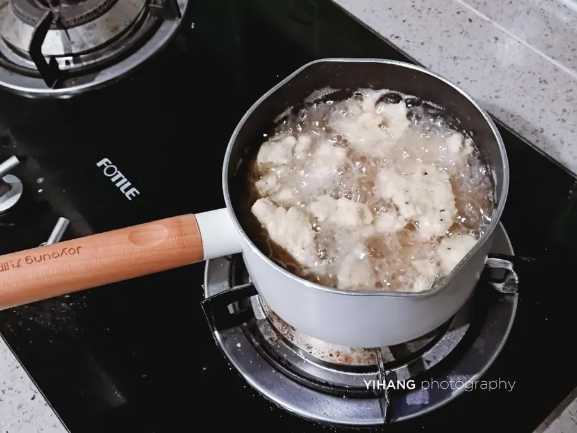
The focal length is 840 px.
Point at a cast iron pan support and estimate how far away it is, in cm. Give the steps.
Location: (247, 290)
Edges: (209, 326), (517, 292)
Size in the image = √((517 - 209)² + (326 - 292)²) = 310 px
Actual size ≈ 21.9 cm
Depth = focal length × actual size / size in the image = 840 × 21.9 / 310 = 59.3 cm
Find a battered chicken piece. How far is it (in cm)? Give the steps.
Location: (372, 126)
Edges: (332, 127), (409, 124)
Size in the image = √((409 - 332)² + (127 - 124)²) = 77 px
Actual size ≈ 5.4 cm
Depth = focal length × actual size / size in the image = 840 × 5.4 / 77 = 58.9 cm
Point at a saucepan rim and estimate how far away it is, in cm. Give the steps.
Location: (368, 292)
Edges: (222, 173), (505, 198)
Size in the image = √((505 - 222)² + (198 - 173)²) = 284 px
Actual size ≈ 16.5 cm
Depth = focal length × actual size / size in the image = 840 × 16.5 / 284 = 48.8 cm
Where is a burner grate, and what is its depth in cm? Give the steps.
Location: (354, 374)
Edges: (218, 343), (492, 361)
Size in the image = √((492 - 218)² + (361 - 343)²) = 275 px
Actual size ≈ 19.2 cm
Depth = focal length × actual size / size in the image = 840 × 19.2 / 275 = 58.6 cm
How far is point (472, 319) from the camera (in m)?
0.595
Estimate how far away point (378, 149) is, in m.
0.581
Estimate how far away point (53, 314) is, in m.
0.619
